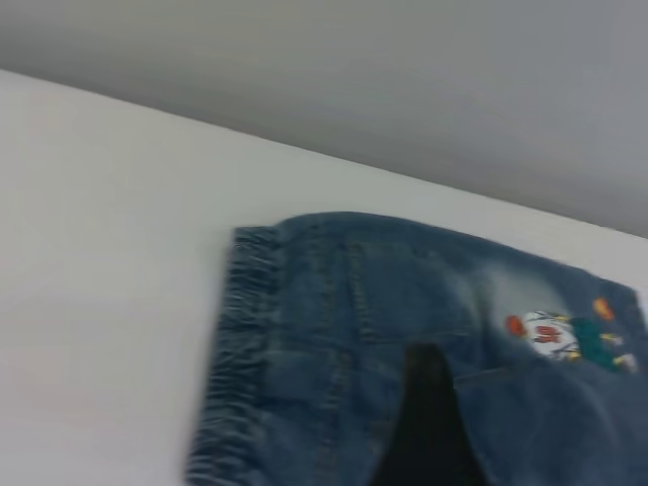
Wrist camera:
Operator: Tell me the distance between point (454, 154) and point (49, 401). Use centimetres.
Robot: About 54.9 cm, straight-line.
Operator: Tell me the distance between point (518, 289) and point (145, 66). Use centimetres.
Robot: About 47.6 cm, straight-line.
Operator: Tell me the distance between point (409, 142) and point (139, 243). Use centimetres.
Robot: About 37.1 cm, straight-line.
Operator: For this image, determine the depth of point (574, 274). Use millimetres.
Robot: Point (574, 274) sits about 734 mm away.
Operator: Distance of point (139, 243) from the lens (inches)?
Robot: About 22.0 in.
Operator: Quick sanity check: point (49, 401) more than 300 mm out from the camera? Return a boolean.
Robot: true
